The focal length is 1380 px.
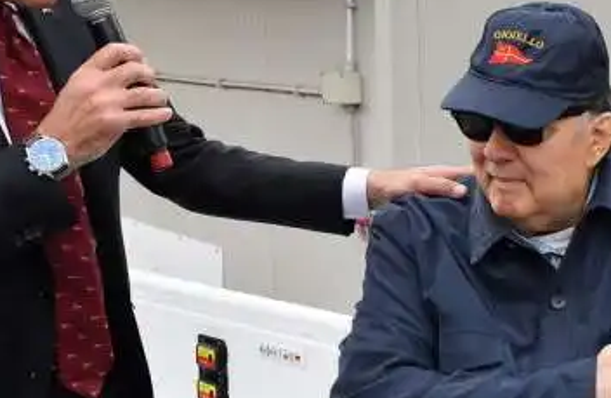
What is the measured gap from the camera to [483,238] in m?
1.93

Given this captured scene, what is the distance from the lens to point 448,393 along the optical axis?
1.83m

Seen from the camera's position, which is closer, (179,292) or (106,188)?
(106,188)

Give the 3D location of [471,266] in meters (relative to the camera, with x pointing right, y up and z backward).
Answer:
(0.23, -0.10, -1.94)

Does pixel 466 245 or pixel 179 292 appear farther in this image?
pixel 179 292

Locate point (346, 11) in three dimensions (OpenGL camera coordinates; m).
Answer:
(0.16, 0.74, -5.45)

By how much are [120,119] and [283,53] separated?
423 cm

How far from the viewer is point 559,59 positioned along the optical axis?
6.24 ft

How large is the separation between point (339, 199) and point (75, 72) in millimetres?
607

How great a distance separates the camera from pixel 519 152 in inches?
75.7

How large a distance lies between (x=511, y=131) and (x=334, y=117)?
3712 millimetres

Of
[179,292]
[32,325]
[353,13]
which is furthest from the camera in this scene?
[353,13]

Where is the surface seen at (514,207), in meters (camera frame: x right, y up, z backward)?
(0.29, -0.01, -1.93)

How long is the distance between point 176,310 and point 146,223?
138 inches

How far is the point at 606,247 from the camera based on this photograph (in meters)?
1.90

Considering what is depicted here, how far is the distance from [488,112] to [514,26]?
14 cm

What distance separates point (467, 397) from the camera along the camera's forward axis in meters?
1.81

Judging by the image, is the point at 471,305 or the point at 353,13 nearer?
the point at 471,305

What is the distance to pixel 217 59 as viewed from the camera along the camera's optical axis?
6.30 metres

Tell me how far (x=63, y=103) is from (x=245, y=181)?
63 cm

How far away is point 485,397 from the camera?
1803 mm

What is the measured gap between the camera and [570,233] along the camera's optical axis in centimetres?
198

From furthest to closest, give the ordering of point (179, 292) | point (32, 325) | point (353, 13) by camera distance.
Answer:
point (353, 13), point (179, 292), point (32, 325)
